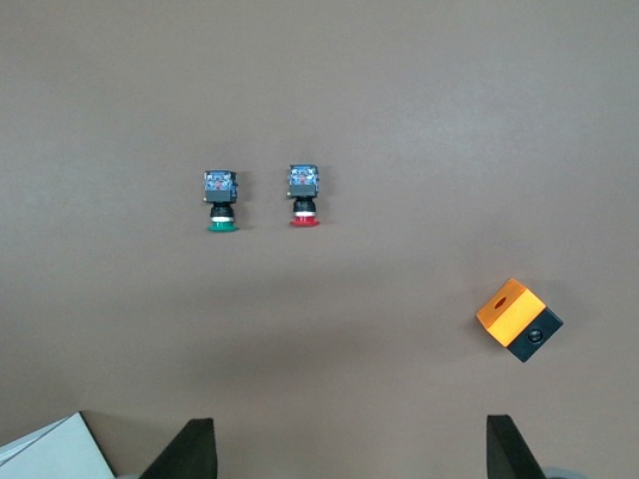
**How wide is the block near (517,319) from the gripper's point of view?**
88 millimeters

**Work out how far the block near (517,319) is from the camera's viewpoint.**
565 millimeters

